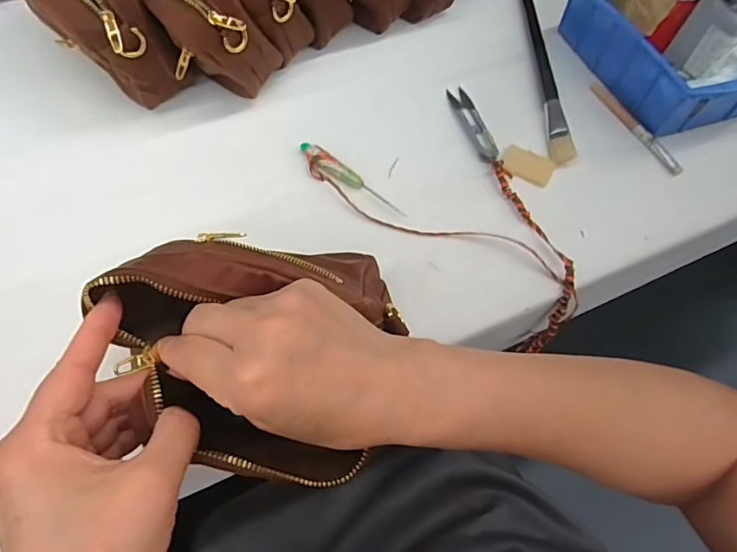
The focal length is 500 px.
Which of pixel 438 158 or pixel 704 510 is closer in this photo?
pixel 704 510

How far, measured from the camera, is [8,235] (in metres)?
0.412

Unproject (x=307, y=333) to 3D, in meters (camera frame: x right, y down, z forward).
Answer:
(-0.026, 0.025, 0.216)

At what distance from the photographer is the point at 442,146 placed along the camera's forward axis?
471 mm

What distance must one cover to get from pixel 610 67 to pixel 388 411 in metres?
0.472

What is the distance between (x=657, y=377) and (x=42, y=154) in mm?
518

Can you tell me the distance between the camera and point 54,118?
18.50 inches

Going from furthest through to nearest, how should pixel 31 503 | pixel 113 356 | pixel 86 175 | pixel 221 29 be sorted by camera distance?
pixel 86 175
pixel 221 29
pixel 113 356
pixel 31 503

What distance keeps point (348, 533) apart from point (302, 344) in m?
0.332

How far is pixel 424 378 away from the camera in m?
0.239

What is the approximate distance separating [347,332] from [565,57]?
0.469 m

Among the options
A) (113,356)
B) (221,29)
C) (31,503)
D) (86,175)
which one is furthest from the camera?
(86,175)

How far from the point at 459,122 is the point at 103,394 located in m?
0.390

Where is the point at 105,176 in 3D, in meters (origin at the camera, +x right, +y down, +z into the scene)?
(-0.240, -0.090, 0.451)

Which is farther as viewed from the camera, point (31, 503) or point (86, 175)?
point (86, 175)

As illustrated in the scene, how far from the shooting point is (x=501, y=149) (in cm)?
46.8

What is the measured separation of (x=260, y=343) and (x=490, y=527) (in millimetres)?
373

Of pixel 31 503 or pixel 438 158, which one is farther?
pixel 438 158

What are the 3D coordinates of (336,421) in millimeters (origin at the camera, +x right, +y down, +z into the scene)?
(-14, 66, 224)

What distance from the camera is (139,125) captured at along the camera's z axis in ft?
1.559

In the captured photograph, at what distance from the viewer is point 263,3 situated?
17.06 inches

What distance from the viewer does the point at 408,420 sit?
0.235 meters

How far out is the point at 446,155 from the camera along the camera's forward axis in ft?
1.532
